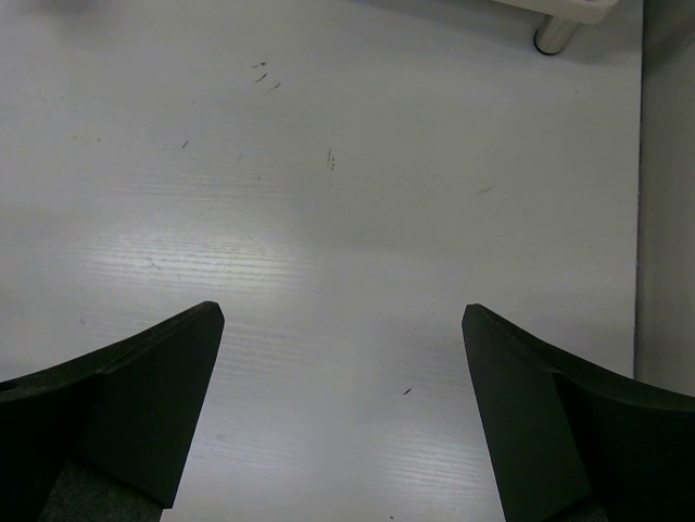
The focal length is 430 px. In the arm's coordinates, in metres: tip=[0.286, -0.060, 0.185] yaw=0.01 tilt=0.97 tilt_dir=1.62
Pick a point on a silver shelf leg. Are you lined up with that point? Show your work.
Silver shelf leg: pixel (556, 32)
Where the gripper would land if it went straight down: (363, 306)
Gap right in the image ≈ 0.141 m
Gap up in the image ≈ 0.196 m
Image right, in the arm's axes = (cos(yaw), sin(yaw)) = (cos(0.01), sin(0.01)) = (1.000, 0.010)
Image up, in the arm's axes = (-sin(yaw), cos(yaw)) = (-0.010, 1.000)
Move = gap right × image right + gap up × image up = 0.141 × (1.000, 0.010) + 0.196 × (-0.010, 1.000) = (0.139, 0.197) m
Goal = tip + move = (0.286, -0.060) + (0.139, 0.197) = (0.425, 0.137) m
Distance to move = √(0.139² + 0.197²) = 0.241 m
Lined up (within 0.02 m)? 0.241 ≥ 0.02, so no
